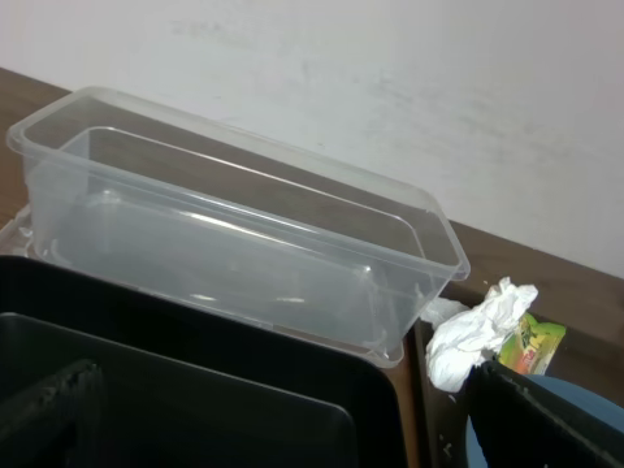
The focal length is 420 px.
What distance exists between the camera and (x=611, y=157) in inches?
23.67

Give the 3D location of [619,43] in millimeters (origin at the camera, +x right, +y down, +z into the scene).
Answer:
(370, -229, 527)

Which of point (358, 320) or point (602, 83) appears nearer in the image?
point (358, 320)

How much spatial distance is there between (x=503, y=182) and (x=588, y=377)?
29.3cm

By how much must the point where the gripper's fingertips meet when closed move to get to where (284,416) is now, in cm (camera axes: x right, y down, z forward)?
(-1.2, 8.5, 17.7)

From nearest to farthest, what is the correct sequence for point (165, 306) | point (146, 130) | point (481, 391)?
point (481, 391)
point (165, 306)
point (146, 130)

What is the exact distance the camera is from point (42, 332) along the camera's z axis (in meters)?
0.257

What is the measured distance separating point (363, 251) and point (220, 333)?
0.351ft

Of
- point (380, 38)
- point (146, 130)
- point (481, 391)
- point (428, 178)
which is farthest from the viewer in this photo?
point (428, 178)

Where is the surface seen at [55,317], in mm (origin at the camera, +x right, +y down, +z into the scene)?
(-166, 54, 262)

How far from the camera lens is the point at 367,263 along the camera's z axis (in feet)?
0.963

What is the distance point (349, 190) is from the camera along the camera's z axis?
0.395 metres

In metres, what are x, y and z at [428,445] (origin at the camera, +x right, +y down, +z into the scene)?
(0.079, 0.145, 0.292)

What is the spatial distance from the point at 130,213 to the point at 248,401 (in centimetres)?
14.6

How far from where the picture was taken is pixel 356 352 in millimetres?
335

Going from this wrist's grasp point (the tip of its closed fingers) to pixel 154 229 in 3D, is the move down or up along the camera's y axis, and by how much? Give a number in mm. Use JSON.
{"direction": "up", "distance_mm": 37}

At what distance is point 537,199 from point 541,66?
190 mm

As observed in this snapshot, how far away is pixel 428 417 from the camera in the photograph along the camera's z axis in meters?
0.308

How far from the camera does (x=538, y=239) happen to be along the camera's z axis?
672 mm

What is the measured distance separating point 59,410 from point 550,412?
8.8cm

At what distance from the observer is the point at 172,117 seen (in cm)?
37.2

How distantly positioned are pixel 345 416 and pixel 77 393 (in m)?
0.233

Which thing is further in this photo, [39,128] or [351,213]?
[351,213]

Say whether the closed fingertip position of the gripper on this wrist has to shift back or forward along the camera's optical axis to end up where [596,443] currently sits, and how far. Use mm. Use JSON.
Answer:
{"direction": "back", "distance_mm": 35}

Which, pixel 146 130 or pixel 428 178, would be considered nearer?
pixel 146 130

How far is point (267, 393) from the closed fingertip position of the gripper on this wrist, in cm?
20.1

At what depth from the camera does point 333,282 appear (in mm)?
305
